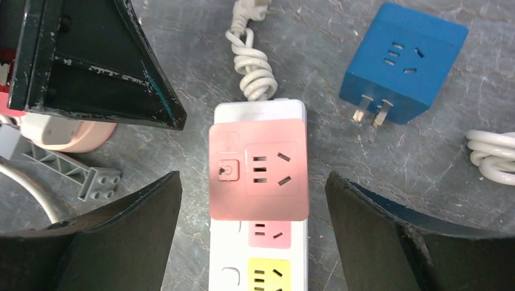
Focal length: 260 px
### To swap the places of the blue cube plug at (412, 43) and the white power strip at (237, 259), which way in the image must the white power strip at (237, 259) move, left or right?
right

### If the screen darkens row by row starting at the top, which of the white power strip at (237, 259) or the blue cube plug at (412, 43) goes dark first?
the blue cube plug

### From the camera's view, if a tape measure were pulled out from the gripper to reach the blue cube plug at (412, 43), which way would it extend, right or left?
right

